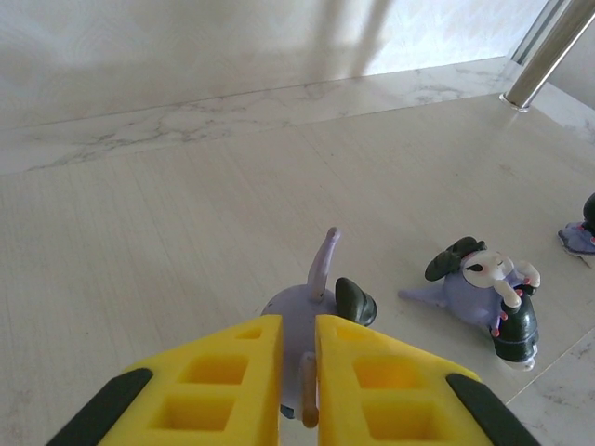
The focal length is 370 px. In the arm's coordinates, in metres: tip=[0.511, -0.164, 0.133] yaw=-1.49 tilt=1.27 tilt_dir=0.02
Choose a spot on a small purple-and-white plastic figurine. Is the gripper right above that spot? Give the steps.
Small purple-and-white plastic figurine: pixel (311, 295)
Spot straight below the gripper: (297, 339)
Offset right in the picture ~ 0.004 m
Offset up in the picture ~ 0.013 m
Picture right, in the arm's axes = (cos(yaw), sin(yaw)) = (cos(-1.49), sin(-1.49)) = (0.081, -0.997)
Picture up, in the arm's axes = (-sin(yaw), cos(yaw)) = (0.997, 0.081)
Move = offset right * picture right + offset up * picture up = 0.004 * (0.081, -0.997) + 0.013 * (0.997, 0.081) = (0.013, -0.003) m
New position = tip + move = (0.511, -0.164) + (0.013, -0.003) = (0.524, -0.167) m
Distance to move = sqrt(0.013**2 + (-0.003)**2) = 0.013 m
Lined up (within 0.02 m)? 0.013 < 0.02, so yes
